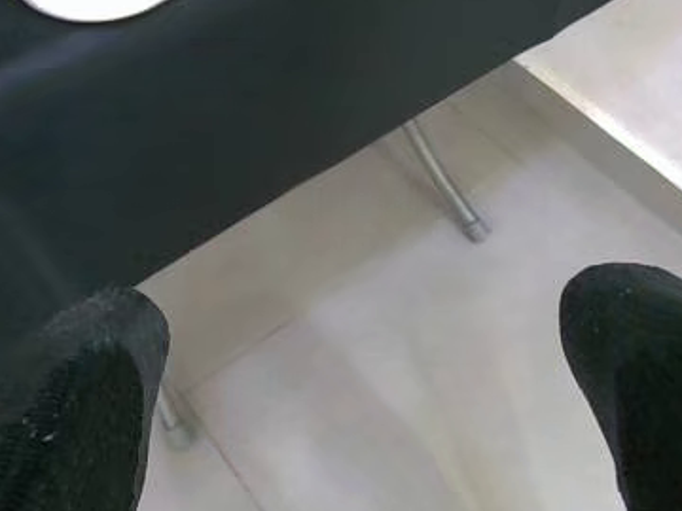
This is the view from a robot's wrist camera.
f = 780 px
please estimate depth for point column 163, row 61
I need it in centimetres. approx. 22.1 centimetres
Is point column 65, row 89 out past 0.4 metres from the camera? nope
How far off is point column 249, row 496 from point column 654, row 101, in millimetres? approx. 698 millimetres
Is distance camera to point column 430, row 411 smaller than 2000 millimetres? yep
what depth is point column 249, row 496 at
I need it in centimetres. approx. 88.6 centimetres
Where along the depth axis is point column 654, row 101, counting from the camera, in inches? approx. 38.9 inches
